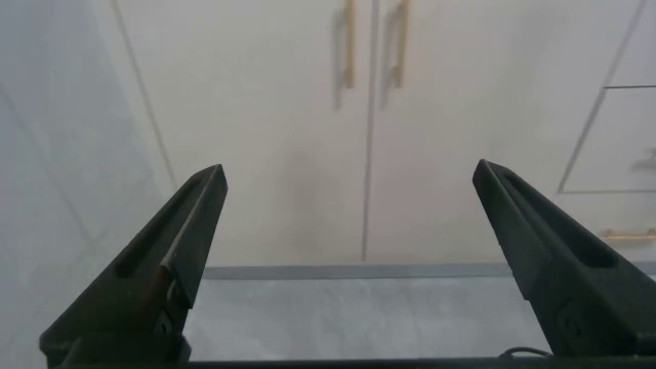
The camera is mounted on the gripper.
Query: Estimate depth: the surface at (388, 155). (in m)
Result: ~0.619 m
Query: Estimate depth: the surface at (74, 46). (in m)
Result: ~0.462 m
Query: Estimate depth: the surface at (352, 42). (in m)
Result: ~0.501 m
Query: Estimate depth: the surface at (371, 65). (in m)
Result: ~0.528 m
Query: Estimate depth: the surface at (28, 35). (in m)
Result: ~0.401 m
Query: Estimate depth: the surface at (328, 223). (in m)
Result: ~0.716 m
